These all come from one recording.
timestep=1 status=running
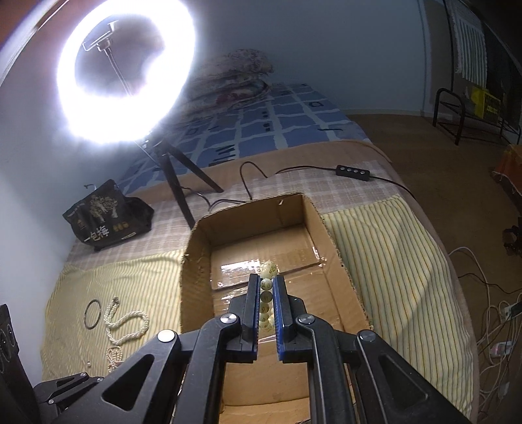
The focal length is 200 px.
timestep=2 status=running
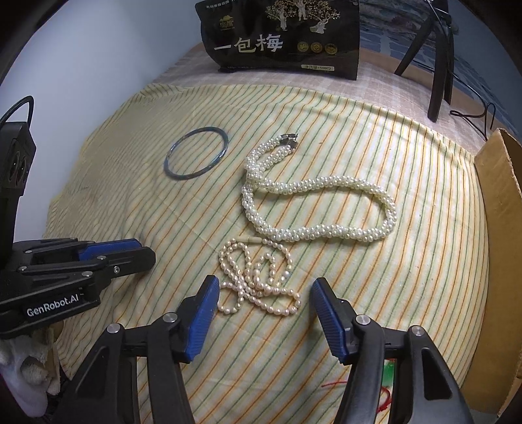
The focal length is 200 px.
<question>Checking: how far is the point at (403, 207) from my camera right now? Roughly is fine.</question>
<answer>about 13 cm</answer>
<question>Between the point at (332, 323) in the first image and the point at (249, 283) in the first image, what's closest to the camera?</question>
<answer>the point at (249, 283) in the first image</answer>
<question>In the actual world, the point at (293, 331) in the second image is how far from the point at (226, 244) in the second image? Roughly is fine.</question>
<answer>about 7 cm</answer>
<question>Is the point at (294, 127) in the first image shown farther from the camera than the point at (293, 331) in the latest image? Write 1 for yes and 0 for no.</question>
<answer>1</answer>
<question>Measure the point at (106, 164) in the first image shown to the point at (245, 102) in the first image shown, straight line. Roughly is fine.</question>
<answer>about 75 cm</answer>
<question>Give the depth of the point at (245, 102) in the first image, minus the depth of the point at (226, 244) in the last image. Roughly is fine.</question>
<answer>75 cm</answer>
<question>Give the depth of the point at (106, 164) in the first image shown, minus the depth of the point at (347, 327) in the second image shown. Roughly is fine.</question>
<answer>60 cm</answer>
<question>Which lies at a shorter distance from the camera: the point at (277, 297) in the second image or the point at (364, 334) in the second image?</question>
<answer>the point at (364, 334) in the second image</answer>
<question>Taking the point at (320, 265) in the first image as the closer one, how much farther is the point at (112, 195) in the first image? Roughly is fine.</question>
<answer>about 7 cm</answer>
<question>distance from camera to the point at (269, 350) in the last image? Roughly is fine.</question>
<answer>about 11 cm</answer>
